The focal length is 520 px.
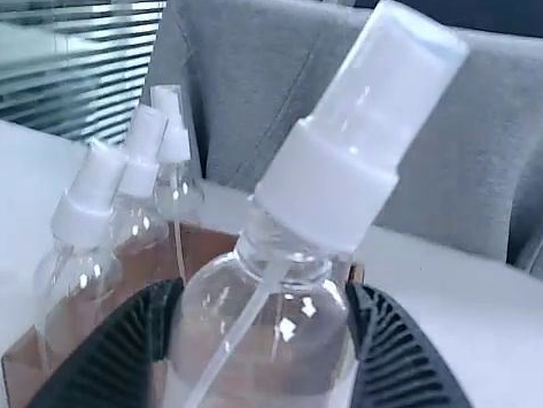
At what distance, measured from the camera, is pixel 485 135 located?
0.406m

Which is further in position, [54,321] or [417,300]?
[417,300]

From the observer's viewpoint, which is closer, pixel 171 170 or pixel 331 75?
pixel 171 170

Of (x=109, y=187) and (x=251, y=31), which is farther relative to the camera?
(x=251, y=31)

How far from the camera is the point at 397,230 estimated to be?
46.9 cm

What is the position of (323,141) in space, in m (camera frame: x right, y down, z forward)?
(0.010, -0.011, 0.096)

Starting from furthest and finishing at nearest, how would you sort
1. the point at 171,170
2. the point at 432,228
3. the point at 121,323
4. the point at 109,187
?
the point at 432,228 → the point at 171,170 → the point at 109,187 → the point at 121,323

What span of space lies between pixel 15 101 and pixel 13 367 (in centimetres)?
96.8

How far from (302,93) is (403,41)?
395 millimetres

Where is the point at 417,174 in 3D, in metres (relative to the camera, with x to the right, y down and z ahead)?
(0.123, -0.025, 0.440)

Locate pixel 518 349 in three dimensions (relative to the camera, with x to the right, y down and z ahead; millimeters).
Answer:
(168, 99, 353)

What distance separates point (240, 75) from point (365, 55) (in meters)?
0.425

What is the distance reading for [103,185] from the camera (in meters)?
0.213

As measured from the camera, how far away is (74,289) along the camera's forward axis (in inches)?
8.74

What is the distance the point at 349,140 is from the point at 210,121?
1.475 feet

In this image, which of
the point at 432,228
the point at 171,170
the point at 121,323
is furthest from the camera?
the point at 432,228

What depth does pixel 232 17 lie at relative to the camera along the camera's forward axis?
490mm

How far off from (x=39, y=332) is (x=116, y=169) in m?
0.088

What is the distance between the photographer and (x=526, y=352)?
35.2cm

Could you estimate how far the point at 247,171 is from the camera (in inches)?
21.07

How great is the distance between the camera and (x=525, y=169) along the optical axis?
40.8 centimetres

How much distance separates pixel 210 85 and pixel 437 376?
464mm

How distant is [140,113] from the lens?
0.820ft
